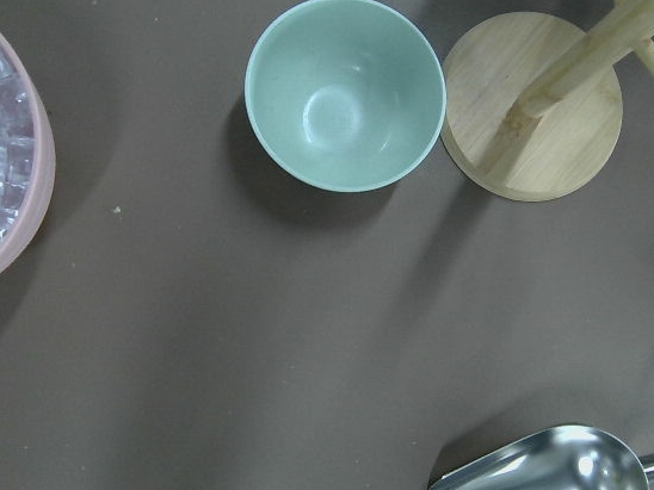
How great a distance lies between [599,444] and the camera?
37.8 cm

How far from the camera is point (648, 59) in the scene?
290mm

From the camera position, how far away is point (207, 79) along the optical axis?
0.42m

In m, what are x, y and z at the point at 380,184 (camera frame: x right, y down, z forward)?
(0.035, -0.040, 0.361)

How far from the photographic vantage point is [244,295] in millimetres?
402

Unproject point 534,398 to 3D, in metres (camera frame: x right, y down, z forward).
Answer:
(0.156, 0.116, 0.411)

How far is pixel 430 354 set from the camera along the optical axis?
0.41m

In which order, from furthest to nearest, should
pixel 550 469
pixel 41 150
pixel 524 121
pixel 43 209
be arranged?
pixel 524 121
pixel 550 469
pixel 43 209
pixel 41 150

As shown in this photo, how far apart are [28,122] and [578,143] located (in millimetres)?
382

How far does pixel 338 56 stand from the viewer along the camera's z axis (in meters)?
0.40

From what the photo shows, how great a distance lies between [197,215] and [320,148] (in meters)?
0.10

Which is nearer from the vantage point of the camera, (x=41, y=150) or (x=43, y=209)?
(x=41, y=150)

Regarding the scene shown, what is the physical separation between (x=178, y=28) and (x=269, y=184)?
0.14 metres

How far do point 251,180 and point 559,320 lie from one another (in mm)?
257

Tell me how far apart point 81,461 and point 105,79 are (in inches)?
10.73

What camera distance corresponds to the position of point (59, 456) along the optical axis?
382 millimetres

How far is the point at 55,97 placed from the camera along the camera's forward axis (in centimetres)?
40.6

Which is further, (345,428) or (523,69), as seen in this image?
(523,69)

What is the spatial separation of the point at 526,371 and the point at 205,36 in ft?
1.15

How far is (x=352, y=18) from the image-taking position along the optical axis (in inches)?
15.07

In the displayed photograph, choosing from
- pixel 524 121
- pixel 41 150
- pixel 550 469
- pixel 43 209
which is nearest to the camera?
pixel 41 150

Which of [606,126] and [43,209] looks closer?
[43,209]

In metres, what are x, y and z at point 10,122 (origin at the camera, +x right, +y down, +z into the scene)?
(-0.187, -0.073, 0.332)
